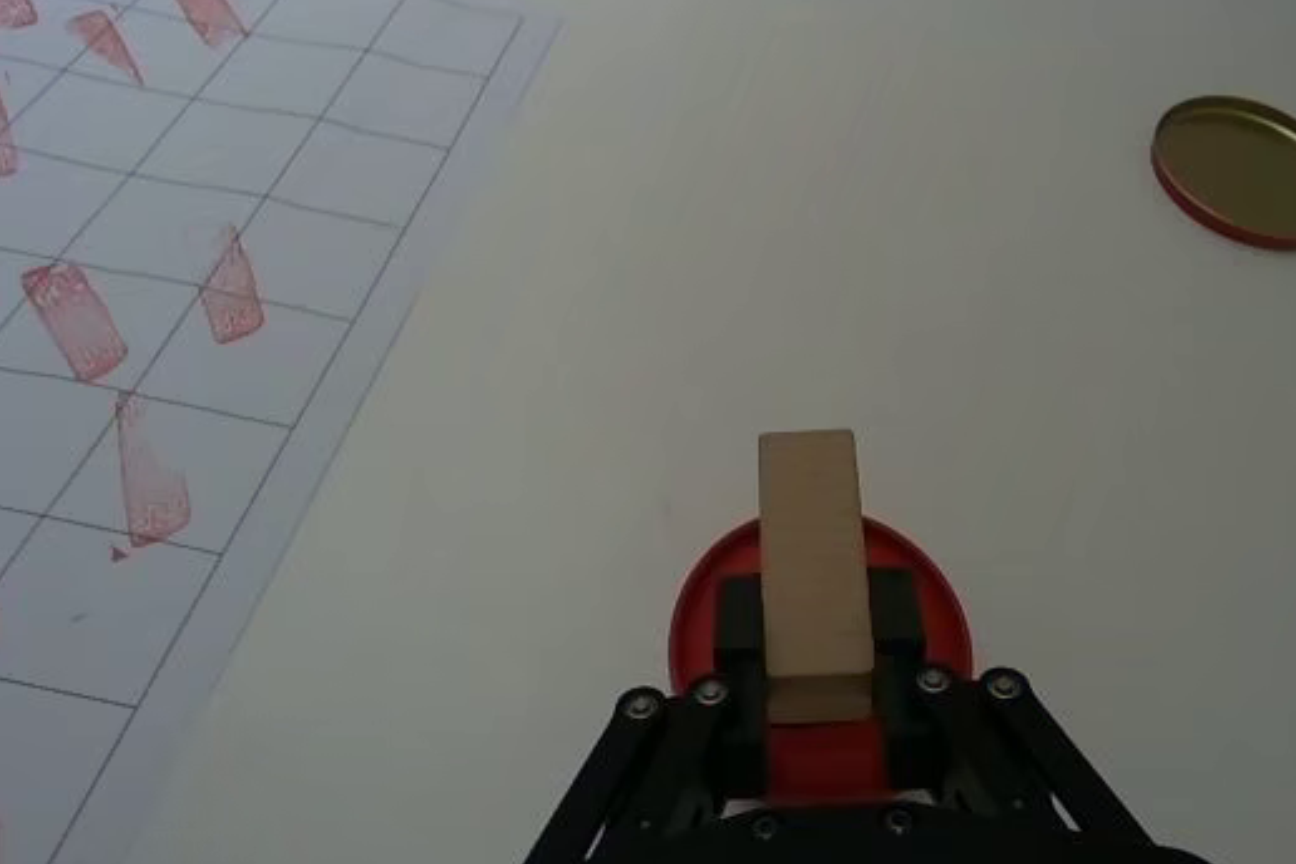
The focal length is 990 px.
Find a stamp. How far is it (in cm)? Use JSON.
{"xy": [815, 556], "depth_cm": 16.8}
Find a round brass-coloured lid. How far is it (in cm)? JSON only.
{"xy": [1254, 169], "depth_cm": 31.3}
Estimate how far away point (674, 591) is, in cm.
22.3
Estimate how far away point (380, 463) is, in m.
0.23
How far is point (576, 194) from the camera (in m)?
0.28
